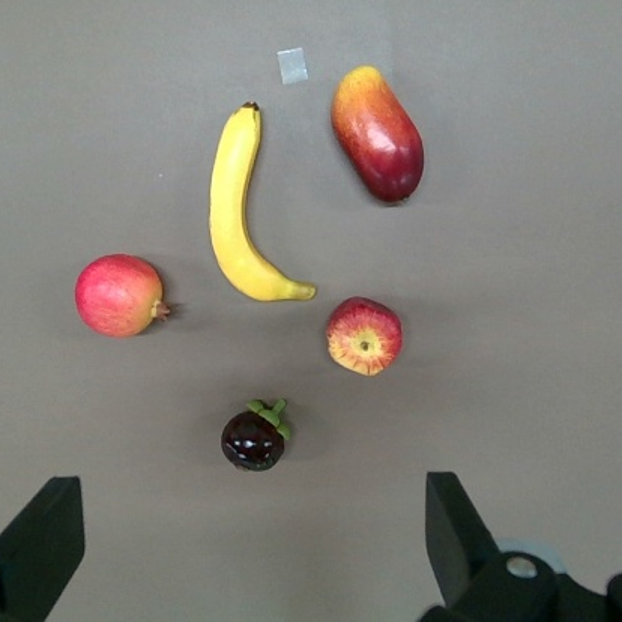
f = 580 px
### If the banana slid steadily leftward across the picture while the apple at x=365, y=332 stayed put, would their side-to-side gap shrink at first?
no

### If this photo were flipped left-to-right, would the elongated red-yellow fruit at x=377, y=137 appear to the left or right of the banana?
left

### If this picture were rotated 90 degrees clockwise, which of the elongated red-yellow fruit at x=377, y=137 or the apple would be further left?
the apple

